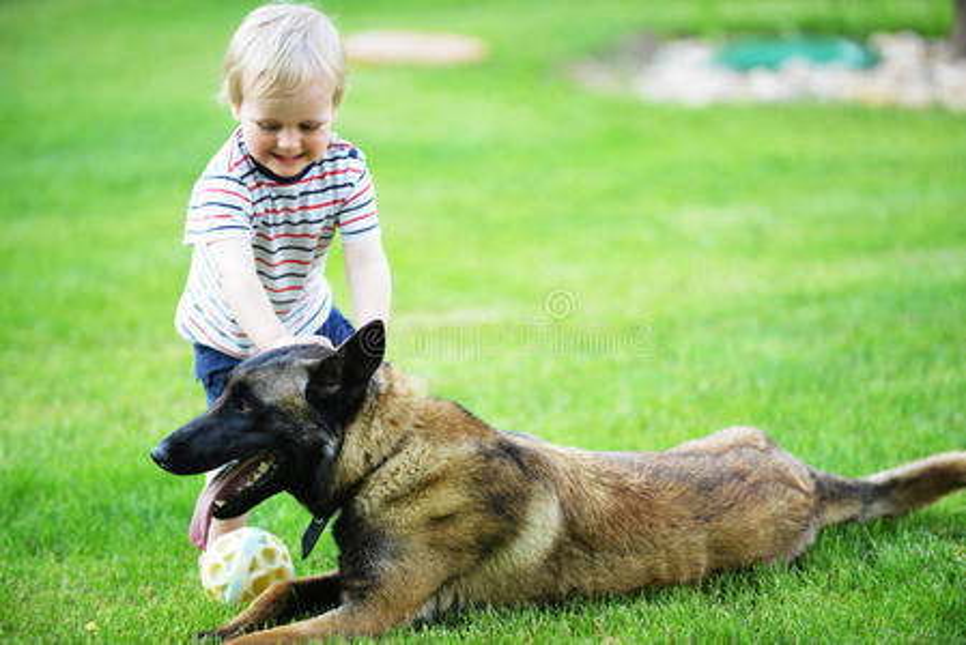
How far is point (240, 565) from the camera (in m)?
3.912
